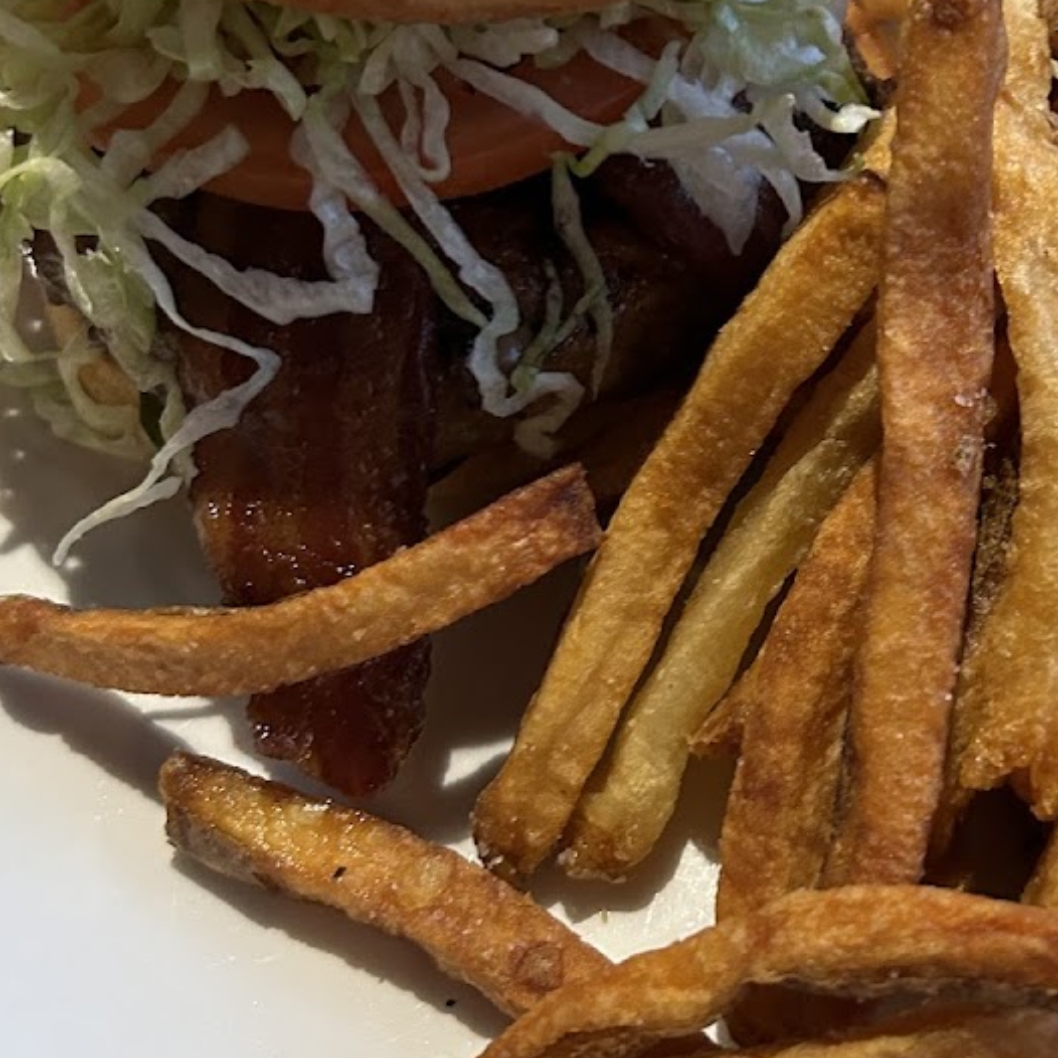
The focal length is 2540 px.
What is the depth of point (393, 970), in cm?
27.2
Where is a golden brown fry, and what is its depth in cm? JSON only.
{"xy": [924, 415], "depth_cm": 25.5}
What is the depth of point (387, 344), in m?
0.294
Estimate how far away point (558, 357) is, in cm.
30.2
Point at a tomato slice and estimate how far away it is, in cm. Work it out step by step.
Location: (469, 133)
Edges: (107, 129), (628, 105)
Size in the image = sqrt((628 - 107)^2 + (129 - 105)^2) = 522 px
Actual size ≈ 6.0 cm
Depth = focal length * actual size / size in the image = 2540 * 6.0 / 522 = 29.2 cm
